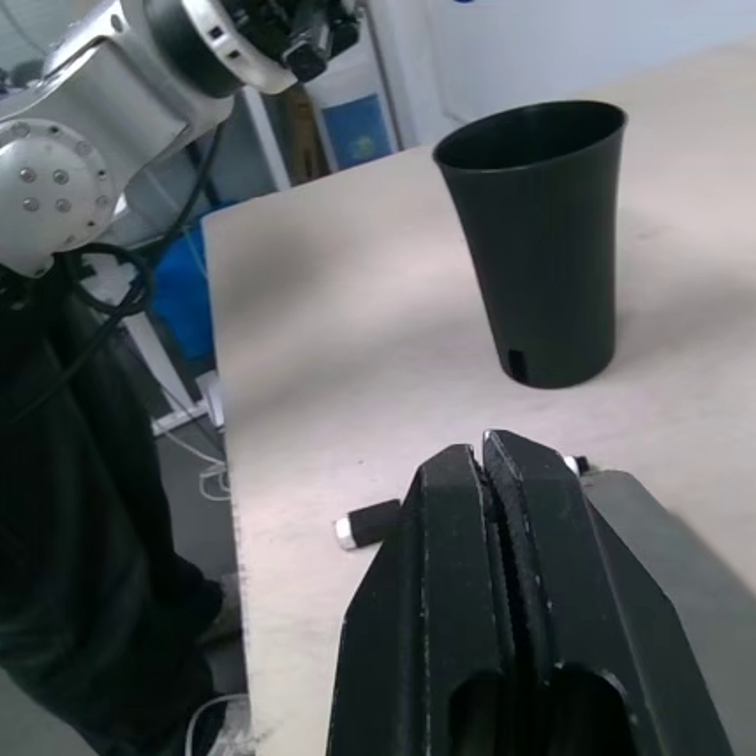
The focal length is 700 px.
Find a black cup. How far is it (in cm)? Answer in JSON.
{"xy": [533, 171], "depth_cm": 27.0}
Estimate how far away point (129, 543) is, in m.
0.818
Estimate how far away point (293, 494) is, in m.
0.331
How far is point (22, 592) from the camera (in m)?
0.711
